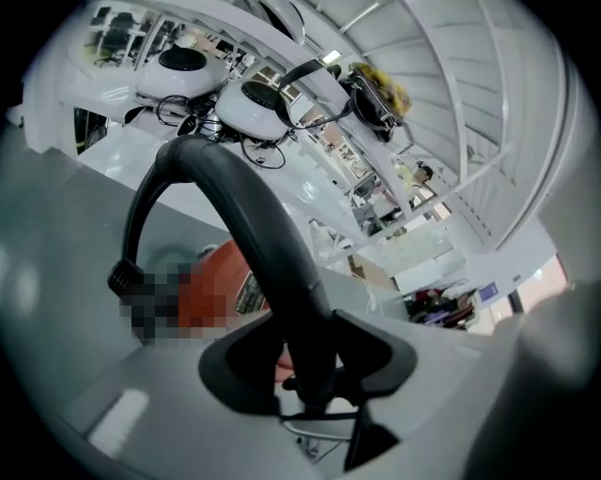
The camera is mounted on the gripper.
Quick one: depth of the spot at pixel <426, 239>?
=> 280.9 cm
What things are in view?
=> A black curved object, two white devices with black tops, cables, a black and yellow item, an orange-red item, white shelving and an office chair are in view.
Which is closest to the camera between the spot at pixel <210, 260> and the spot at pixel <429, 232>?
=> the spot at pixel <210, 260>
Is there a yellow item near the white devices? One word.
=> Yes
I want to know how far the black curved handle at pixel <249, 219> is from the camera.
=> 5.4 cm
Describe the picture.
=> A fisheye view of a bright indoor workspace shows a large black curved object in front of a grey surface, with white devices and cables beyond it and part of the image pixelated.
